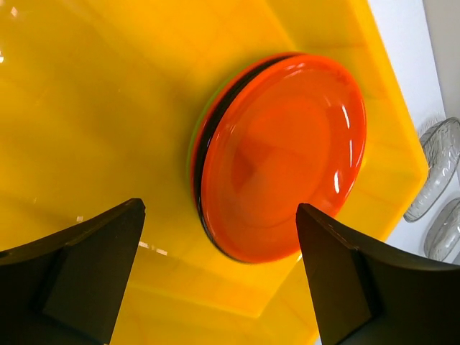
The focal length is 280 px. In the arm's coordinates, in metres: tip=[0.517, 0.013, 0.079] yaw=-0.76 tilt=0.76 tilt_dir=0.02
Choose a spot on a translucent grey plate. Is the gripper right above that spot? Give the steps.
Translucent grey plate: pixel (440, 141)
Spot straight below the gripper: (201, 193)
Offset right in the image: about 0.399 m
Offset up in the image: about -0.031 m, after correcting for the viewing angle (in raw pixels, the point is above the landing spot)
Image right, in the arm's axes = (cos(yaw), sin(yaw)) = (cos(-0.76), sin(-0.76)) = (0.725, -0.689)
Image up, in the arm's axes = (-sin(yaw), cos(yaw)) = (0.689, 0.725)
Move = offset right * image right + offset up * image up = 0.399 * (0.725, -0.689) + (-0.031) * (0.689, 0.725) = (0.268, -0.297) m
Goal = tip + move = (0.517, 0.013) + (0.268, -0.297) = (0.785, -0.284) m
Distance to move = sqrt(0.268^2 + (-0.297)^2) = 0.400 m
Lined up (within 0.02 m)? 0.400 >= 0.02, so no
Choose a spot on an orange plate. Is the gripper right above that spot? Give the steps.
Orange plate: pixel (286, 146)
Spot straight below the gripper: (201, 193)
Offset right in the image: about 0.077 m
Offset up in the image: about 0.014 m
Image right, in the arm's axes = (cos(yaw), sin(yaw)) = (cos(-0.76), sin(-0.76)) = (0.725, -0.689)
Image up, in the arm's axes = (-sin(yaw), cos(yaw)) = (0.689, 0.725)
Move = offset right * image right + offset up * image up = 0.077 * (0.725, -0.689) + 0.014 * (0.689, 0.725) = (0.065, -0.043) m
Goal = tip + move = (0.517, 0.013) + (0.065, -0.043) = (0.582, -0.030) m
Distance to move = sqrt(0.065^2 + (-0.043)^2) = 0.078 m
Lined up (within 0.02 m)? 0.078 >= 0.02, so no
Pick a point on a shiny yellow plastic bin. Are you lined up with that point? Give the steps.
Shiny yellow plastic bin: pixel (108, 80)
Spot straight below the gripper: (201, 193)
Offset right in the image: about -0.035 m
Offset up in the image: about 0.062 m
Image right, in the arm's axes = (cos(yaw), sin(yaw)) = (cos(-0.76), sin(-0.76)) = (0.725, -0.689)
Image up, in the arm's axes = (-sin(yaw), cos(yaw)) = (0.689, 0.725)
Move = offset right * image right + offset up * image up = -0.035 * (0.725, -0.689) + 0.062 * (0.689, 0.725) = (0.017, 0.069) m
Goal = tip + move = (0.517, 0.013) + (0.017, 0.069) = (0.534, 0.082) m
Distance to move = sqrt(0.017^2 + 0.069^2) = 0.071 m
Lined up (within 0.02 m)? 0.071 >= 0.02, so no
